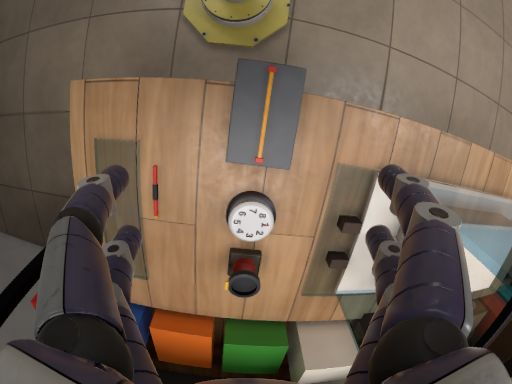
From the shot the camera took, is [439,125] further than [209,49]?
Yes

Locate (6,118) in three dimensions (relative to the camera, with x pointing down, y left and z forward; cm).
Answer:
(-58.4, 198.2, 118.2)

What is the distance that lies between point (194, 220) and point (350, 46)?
4.191 feet

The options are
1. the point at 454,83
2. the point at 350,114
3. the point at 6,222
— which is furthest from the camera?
the point at 6,222

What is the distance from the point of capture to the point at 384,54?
1.185 meters

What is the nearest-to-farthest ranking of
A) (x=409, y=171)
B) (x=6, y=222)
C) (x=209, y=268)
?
(x=409, y=171)
(x=209, y=268)
(x=6, y=222)

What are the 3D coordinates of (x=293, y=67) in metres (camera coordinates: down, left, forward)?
(-0.249, -0.075, 0.449)

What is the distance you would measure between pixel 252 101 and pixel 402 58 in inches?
52.27

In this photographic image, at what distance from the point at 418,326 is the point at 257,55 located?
1.381 meters

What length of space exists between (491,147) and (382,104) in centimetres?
126.0

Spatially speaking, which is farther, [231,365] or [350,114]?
[231,365]

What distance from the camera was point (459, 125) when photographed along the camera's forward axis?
1346mm

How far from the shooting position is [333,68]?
122.5 cm

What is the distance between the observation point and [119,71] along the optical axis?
1176 mm

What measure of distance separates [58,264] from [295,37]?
1.424m

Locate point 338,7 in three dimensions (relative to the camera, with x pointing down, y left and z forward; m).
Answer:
(-1.052, -0.470, 1.082)

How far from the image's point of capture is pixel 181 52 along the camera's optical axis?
3.826 feet

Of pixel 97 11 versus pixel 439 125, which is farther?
pixel 439 125

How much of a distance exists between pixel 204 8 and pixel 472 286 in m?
1.639

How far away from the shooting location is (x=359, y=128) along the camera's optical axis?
513 millimetres

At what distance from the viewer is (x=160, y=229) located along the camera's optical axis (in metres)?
0.592

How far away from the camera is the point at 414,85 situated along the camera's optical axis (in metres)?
1.252

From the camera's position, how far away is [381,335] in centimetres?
6.4
